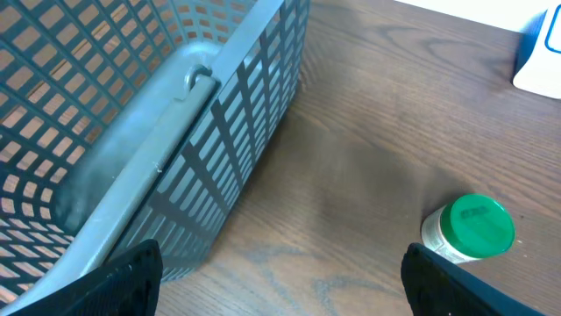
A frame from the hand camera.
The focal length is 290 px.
Q1. Which is closer: pixel [458, 84], pixel [133, 298]?
A1. Looks like pixel [133, 298].

Q2. Which is nearer in depth, pixel [496, 16] or pixel [467, 240]?
A2. It's pixel [467, 240].

Q3. how far is it pixel [175, 207] to pixel [467, 240]
Measure in millimeters.
A3. ~286 millimetres

Q4. What's the as-the-crow-flies distance from pixel [224, 37] to pixel [496, 16] (millimeters)?
A4. Just about 490 millimetres.

Q5. So how far away from us is pixel [224, 37] in this picture (millimeters)?
A5. Estimated at 481 millimetres.

Q6. Tell which is farther away: pixel [136, 138] or pixel [175, 207].
A6. Pixel [136, 138], by depth.

